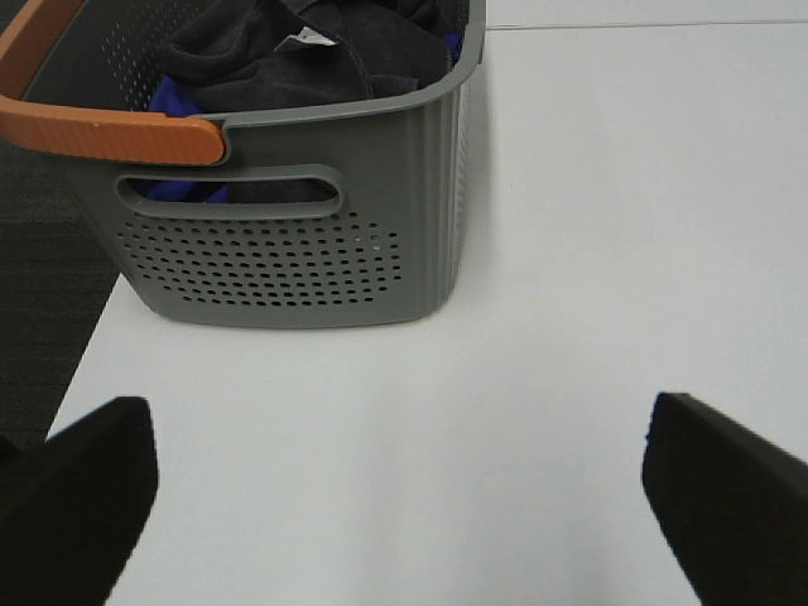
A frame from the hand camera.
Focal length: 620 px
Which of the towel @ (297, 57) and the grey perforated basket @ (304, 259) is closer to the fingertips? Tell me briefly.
Should be the grey perforated basket.

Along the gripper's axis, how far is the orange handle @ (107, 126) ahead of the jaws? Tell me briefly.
Around 20 cm to go.

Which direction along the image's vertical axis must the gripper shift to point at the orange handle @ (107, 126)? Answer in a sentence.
Shift up, then it points at the orange handle @ (107, 126).

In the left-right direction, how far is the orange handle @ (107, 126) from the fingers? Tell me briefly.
Best guess: 13 cm to the left.

